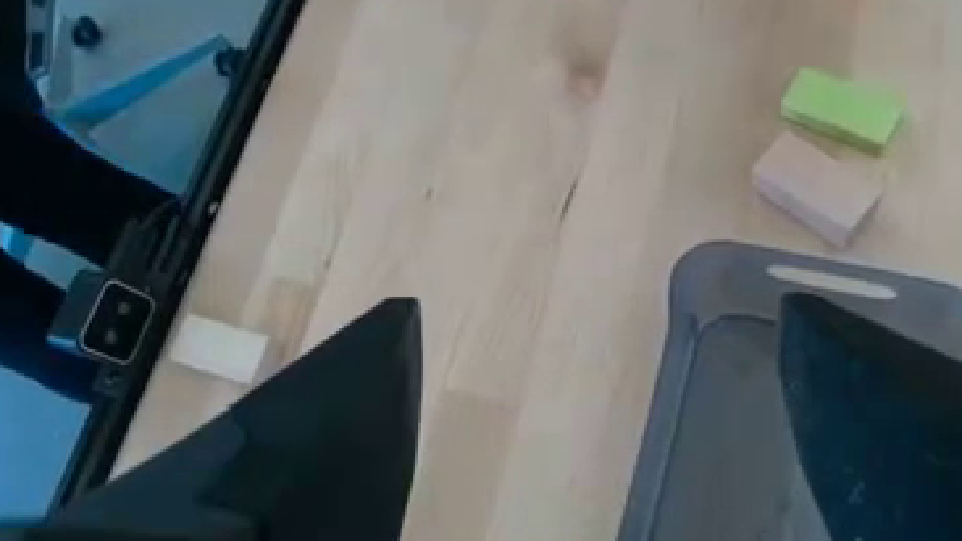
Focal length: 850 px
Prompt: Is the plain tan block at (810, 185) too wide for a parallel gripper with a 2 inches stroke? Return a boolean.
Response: False

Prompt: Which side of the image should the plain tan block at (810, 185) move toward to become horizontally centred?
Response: Left

